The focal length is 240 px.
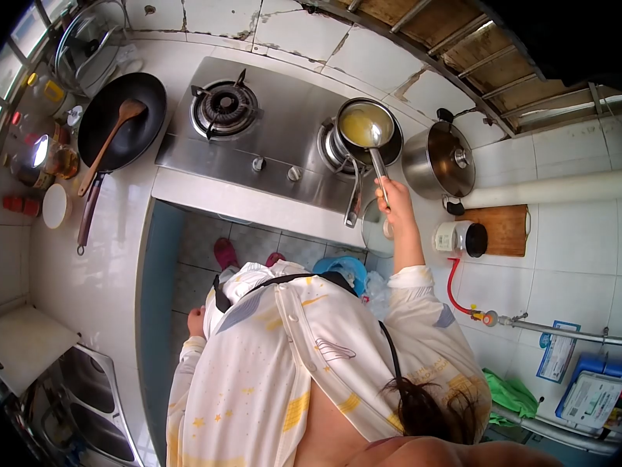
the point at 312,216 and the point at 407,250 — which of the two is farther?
the point at 312,216

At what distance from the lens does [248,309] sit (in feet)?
1.096

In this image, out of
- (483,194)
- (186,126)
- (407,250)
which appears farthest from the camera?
(483,194)

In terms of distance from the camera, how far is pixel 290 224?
2.197 feet

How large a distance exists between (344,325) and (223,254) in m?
1.113

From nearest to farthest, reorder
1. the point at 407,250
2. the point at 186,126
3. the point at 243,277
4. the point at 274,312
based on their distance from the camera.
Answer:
the point at 274,312 < the point at 407,250 < the point at 243,277 < the point at 186,126

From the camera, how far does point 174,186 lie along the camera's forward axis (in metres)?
0.554

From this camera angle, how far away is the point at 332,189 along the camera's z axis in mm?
809

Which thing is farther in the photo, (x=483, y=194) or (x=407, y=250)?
(x=483, y=194)

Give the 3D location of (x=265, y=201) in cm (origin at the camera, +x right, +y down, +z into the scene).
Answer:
(-12.6, -8.9, 64.8)

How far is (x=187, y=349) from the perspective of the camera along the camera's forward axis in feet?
1.391

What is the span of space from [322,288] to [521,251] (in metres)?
0.708

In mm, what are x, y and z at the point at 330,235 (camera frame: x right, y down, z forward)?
(59, 5, 709)

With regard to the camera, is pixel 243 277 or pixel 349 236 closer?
pixel 243 277

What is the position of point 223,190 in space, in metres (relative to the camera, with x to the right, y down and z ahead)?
(-0.235, -0.114, 0.602)

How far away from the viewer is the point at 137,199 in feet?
1.702

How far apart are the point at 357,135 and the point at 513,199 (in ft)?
1.901

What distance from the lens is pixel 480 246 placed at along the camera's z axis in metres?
0.674

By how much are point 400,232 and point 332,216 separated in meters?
0.285

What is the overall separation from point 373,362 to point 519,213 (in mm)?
763

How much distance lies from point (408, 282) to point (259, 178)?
46.6cm

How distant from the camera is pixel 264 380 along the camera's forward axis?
0.219 metres

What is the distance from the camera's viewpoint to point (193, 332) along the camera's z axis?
20.39 inches
